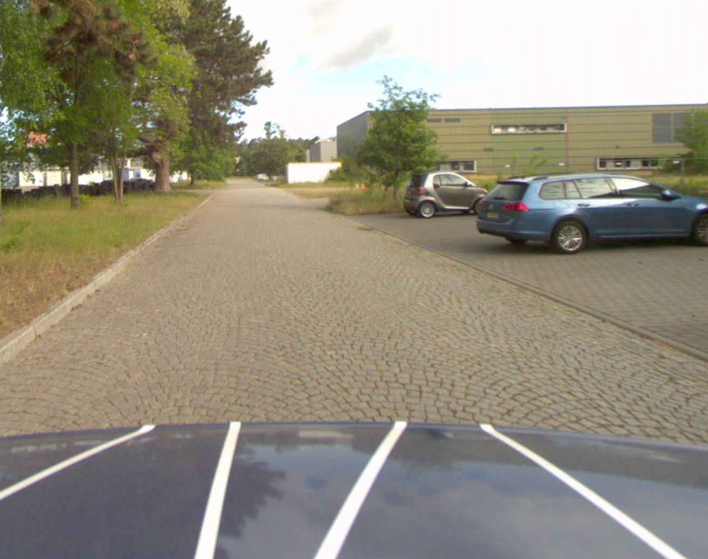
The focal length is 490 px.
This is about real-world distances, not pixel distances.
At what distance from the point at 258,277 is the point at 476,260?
464 cm

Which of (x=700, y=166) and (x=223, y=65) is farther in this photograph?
(x=700, y=166)

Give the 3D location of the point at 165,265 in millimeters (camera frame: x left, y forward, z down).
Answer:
(3601, 9000, -199)

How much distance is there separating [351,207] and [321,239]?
7.81 m

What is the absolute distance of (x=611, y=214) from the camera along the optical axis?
10.2m

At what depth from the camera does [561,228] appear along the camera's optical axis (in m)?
10.1

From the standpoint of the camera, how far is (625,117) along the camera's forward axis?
3111 inches

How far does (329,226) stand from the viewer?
16031 mm

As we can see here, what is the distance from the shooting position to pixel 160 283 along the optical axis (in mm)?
7521

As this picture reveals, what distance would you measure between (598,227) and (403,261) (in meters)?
3.49

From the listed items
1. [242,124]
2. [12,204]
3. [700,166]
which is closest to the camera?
[12,204]

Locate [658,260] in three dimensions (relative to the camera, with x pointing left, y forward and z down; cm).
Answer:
(-521, 1036, -48)

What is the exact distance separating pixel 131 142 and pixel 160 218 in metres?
3.91

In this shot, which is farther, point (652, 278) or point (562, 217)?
point (562, 217)

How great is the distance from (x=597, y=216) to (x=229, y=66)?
18761 mm

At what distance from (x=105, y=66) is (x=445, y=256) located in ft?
24.9

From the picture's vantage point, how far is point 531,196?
1007 cm

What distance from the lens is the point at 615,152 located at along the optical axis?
262 feet

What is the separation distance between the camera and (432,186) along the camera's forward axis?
17.3 metres

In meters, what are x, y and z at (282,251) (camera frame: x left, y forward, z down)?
(1.58, 10.65, -0.58)

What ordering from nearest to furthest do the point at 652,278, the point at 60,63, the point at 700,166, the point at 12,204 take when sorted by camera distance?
1. the point at 60,63
2. the point at 652,278
3. the point at 12,204
4. the point at 700,166

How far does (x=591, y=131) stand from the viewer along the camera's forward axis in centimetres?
7843

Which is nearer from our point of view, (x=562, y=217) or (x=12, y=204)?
(x=562, y=217)
